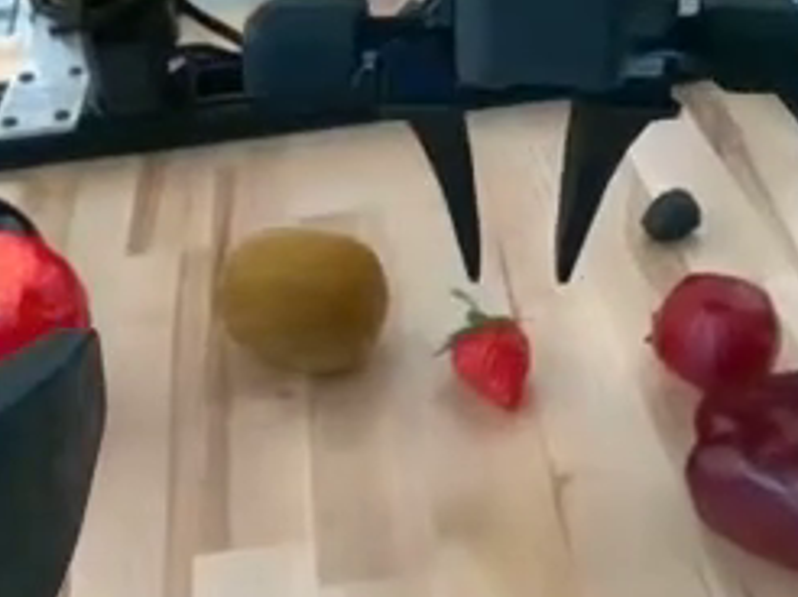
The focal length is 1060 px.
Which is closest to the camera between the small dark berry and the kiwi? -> kiwi
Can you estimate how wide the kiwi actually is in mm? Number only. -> 72
